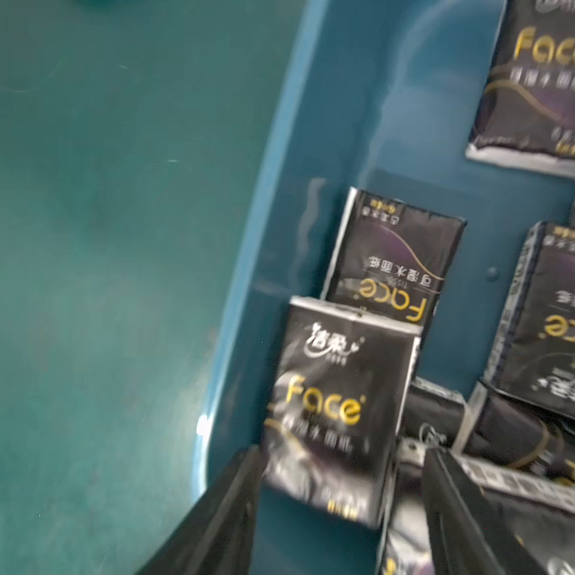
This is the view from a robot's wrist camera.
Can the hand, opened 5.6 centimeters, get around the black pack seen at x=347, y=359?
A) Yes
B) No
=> A
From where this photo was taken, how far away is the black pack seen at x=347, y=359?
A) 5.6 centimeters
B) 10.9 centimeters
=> B
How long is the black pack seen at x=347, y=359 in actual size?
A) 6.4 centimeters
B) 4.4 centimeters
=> A
